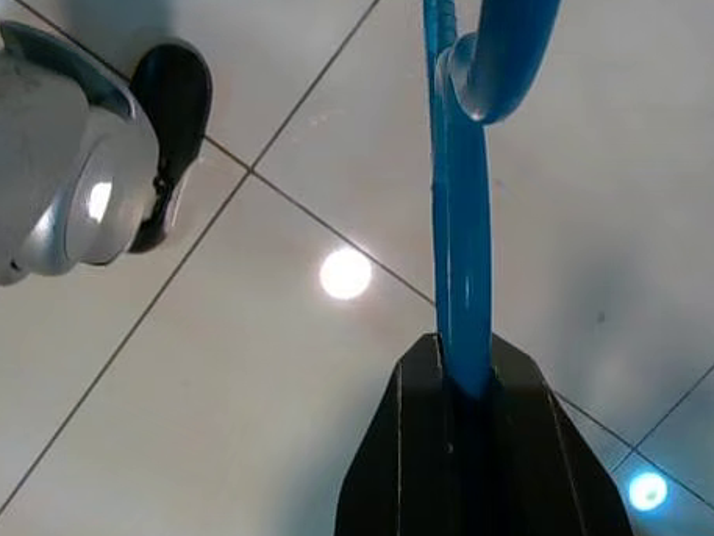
**Depth of the spot at pixel 221,180 from the viewer? In m, please. Answer in JSON.**
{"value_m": 0.624}

**Is the separation between the dark shoe at 175,122 and the camera under 1 metre? Answer in JSON.**
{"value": true}

**Quick one: depth of the spot at pixel 28,418? In m, please. Answer in JSON.**
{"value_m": 0.677}

**Of the spot at pixel 352,514 and the spot at pixel 250,203, which one is farther from the camera? Answer in JSON.**
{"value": "spot at pixel 250,203"}

**What depth would a depth sensor at the camera report for the spot at pixel 336,246? In m, please. Answer in JSON.**
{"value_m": 0.652}

